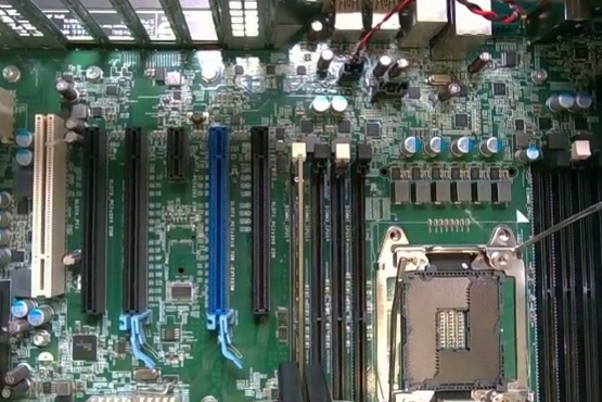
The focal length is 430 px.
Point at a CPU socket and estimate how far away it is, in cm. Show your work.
Pixel: (450, 326)
Endpoints: (452, 245), (452, 398)
Size in pixels = 398 - 245 = 153 px
Physical size ~ 7.6 cm
Distance from the camera = focal length * physical size / size in pixels = 430 * 7.6 / 153 = 21.4 cm
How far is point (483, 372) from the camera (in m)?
0.213
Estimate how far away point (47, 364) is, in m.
0.210
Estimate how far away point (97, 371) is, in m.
0.210
